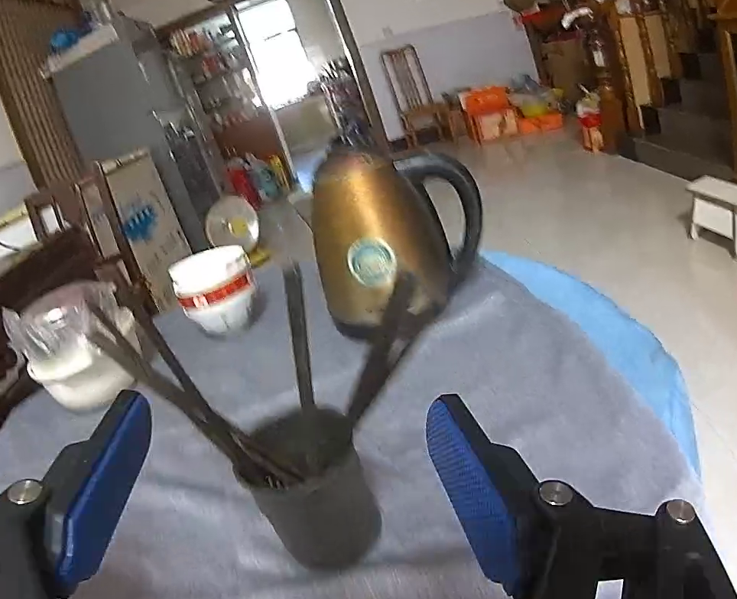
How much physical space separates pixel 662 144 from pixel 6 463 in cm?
309.6

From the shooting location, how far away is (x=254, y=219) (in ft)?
8.99

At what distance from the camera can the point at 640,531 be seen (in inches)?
2.96

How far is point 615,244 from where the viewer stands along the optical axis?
5.921 ft

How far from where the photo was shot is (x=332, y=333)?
23.87 inches

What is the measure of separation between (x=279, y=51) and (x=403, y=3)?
1.34 meters

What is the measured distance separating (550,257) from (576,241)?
0.598 ft

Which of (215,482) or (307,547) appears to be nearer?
(307,547)

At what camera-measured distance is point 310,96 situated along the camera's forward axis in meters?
4.36

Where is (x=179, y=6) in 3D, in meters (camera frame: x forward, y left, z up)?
(3.681, 1.744, 2.881)

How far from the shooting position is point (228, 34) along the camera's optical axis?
397.4cm

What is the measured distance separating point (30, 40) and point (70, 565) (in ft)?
11.39

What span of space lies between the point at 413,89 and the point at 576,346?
4405 mm

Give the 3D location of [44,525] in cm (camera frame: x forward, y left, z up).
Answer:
(6.5, 5.8, -4.4)

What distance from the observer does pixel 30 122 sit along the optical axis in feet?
6.97

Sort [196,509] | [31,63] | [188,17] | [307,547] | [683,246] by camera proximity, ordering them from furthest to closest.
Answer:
[188,17] → [31,63] → [683,246] → [196,509] → [307,547]

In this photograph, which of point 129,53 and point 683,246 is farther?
point 129,53

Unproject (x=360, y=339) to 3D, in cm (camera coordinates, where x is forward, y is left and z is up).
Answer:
(57.4, 0.9, -4.8)

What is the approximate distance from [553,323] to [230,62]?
4591 millimetres

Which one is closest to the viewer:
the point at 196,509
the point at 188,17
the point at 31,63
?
the point at 196,509

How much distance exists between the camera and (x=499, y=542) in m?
0.08

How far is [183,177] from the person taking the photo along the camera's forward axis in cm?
283.3

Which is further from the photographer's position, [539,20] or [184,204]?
[539,20]
